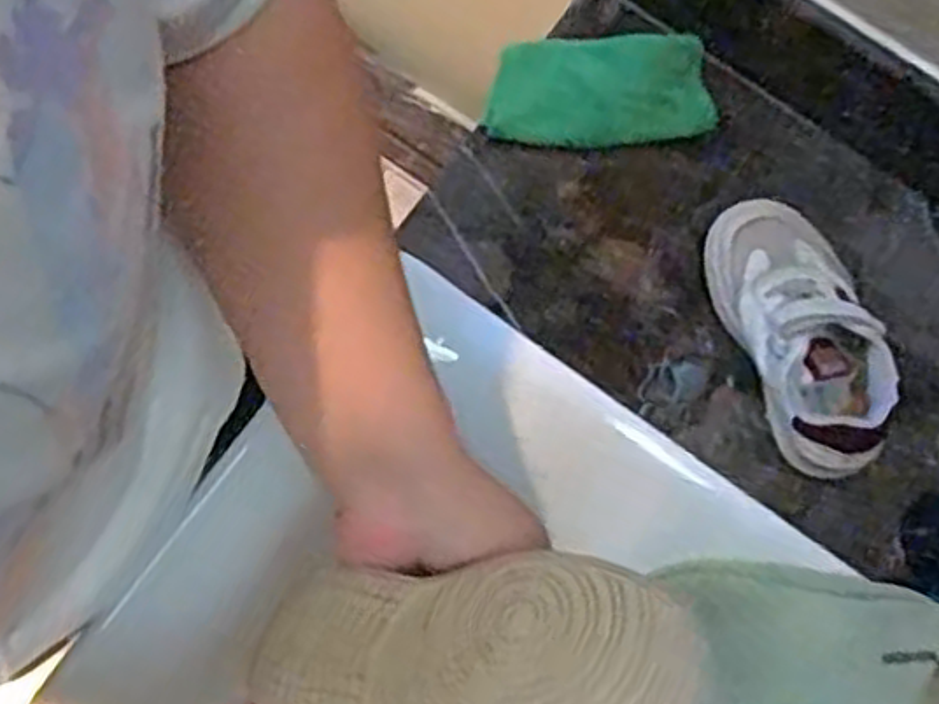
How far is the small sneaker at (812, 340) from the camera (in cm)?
74.5
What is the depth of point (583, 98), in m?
0.795
